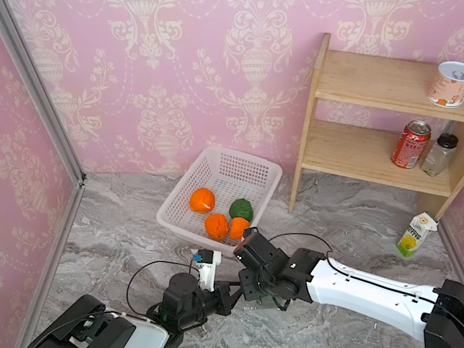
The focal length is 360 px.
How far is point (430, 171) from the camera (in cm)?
91.9
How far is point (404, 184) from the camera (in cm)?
92.1
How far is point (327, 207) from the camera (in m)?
1.145
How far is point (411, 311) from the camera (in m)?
0.475
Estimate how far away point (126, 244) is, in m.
1.055
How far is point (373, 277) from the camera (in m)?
0.535
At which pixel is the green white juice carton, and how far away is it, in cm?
(421, 226), 93.5 cm
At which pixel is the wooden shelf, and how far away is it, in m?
(411, 156), 0.904 m
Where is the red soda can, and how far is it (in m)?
(408, 150), 0.898 m
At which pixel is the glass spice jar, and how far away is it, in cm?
(435, 163), 89.8 cm
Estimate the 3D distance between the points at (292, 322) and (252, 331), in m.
0.104
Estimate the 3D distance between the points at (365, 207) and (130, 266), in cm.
73.8
